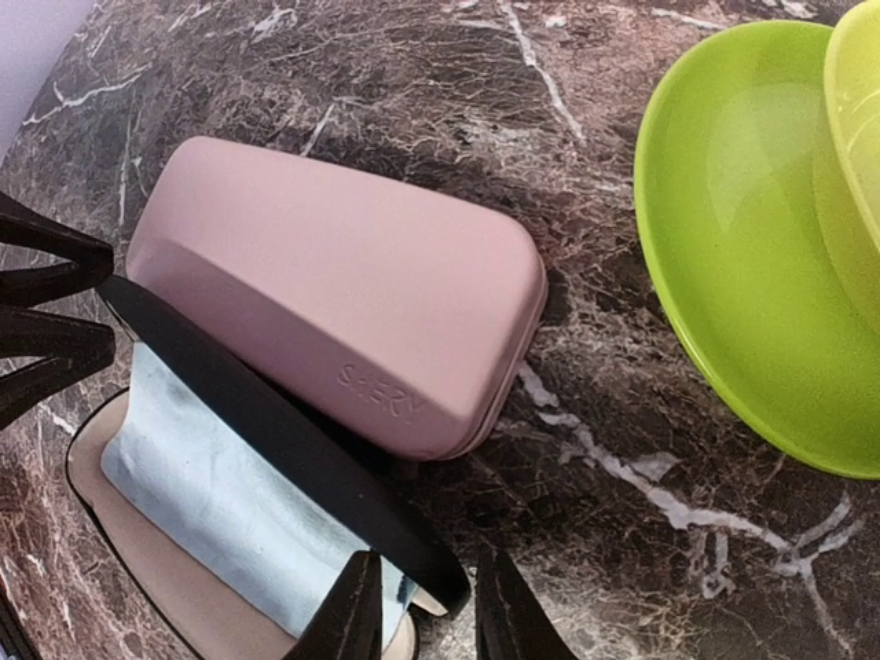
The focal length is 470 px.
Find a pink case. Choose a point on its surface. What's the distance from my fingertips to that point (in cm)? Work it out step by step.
Where the fingertips would meet: at (428, 569), depth ~ 9.4 cm
Pink case: at (387, 299), depth ~ 12.3 cm
Forward = object depth - fingertip depth = 12.3 - 9.4 = 2.9 cm
Right of the fingertips ~ -1.1 cm
Down from the fingertips ~ -6.0 cm
Distance = sqrt(forward**2 + right**2 + down**2) = sqrt(2.9**2 + (-1.1)**2 + (-6.0)**2) = 6.8 cm
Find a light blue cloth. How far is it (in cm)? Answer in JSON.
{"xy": [179, 464], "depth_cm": 15.8}
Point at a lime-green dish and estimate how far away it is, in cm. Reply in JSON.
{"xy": [762, 315], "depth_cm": 11.2}
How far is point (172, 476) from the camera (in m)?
0.158
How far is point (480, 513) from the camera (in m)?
0.135
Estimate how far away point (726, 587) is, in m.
0.105
